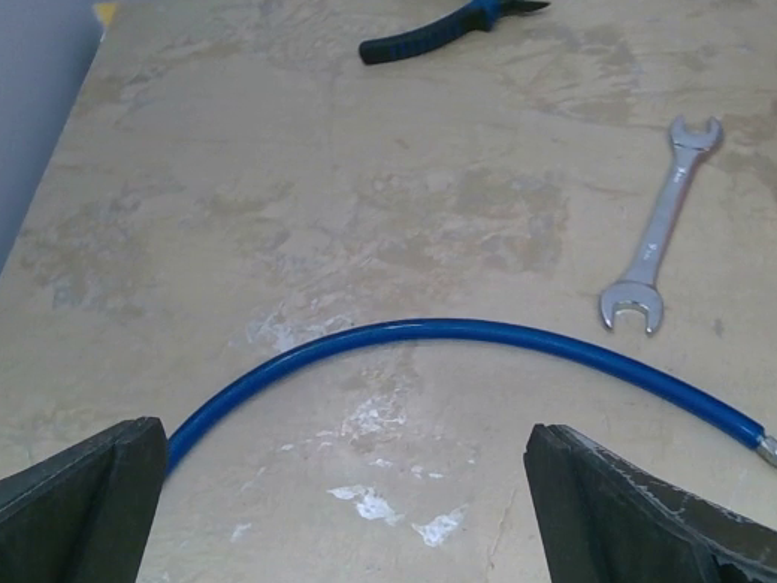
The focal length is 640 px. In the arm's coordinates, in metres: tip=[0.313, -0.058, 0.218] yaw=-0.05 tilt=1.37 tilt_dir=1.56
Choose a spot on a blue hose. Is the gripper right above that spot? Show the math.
Blue hose: pixel (419, 329)
Going straight down, the gripper lands at: (423, 581)
Gap right in the image ≈ 0.003 m
Gap up in the image ≈ 0.138 m
Image right, in the arm's axes = (cos(yaw), sin(yaw)) = (cos(-0.05), sin(-0.05)) = (0.999, -0.050)
Image up, in the arm's axes = (-sin(yaw), cos(yaw)) = (0.050, 0.999)
Move = gap right × image right + gap up × image up = 0.003 × (0.999, -0.050) + 0.138 × (0.050, 0.999) = (0.010, 0.138) m
New position = tip + move = (0.313, -0.058) + (0.010, 0.138) = (0.323, 0.080) m
Length of the move = √(0.010² + 0.138²) = 0.138 m
Lined up (within 0.02 m)? 0.138 ≥ 0.02, so no
